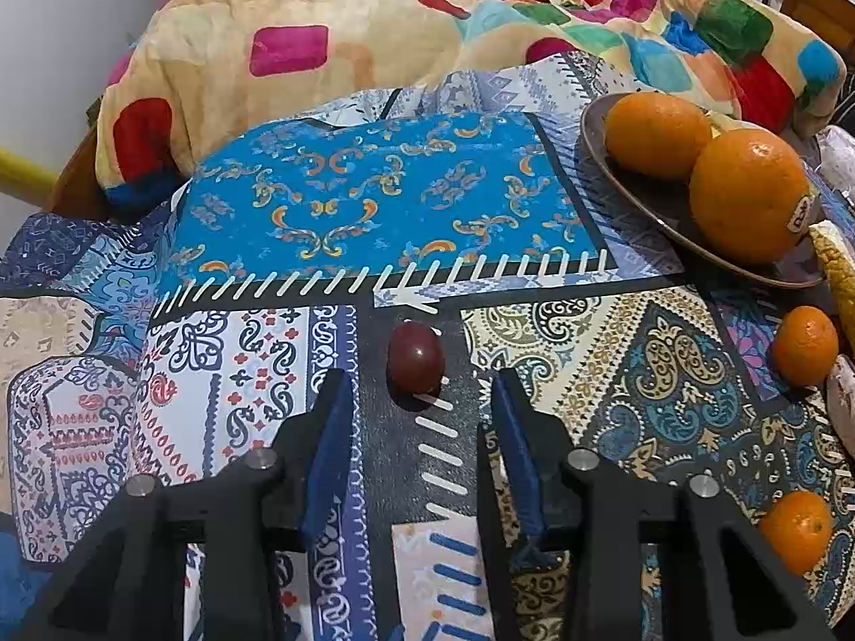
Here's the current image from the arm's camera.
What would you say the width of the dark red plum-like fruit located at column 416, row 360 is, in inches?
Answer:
About 0.7 in.
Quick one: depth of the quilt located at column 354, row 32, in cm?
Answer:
About 42.1 cm.
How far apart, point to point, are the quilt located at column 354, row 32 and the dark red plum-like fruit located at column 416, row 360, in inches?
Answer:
About 16.8 in.
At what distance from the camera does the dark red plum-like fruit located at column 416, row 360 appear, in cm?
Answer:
About 13.5 cm.
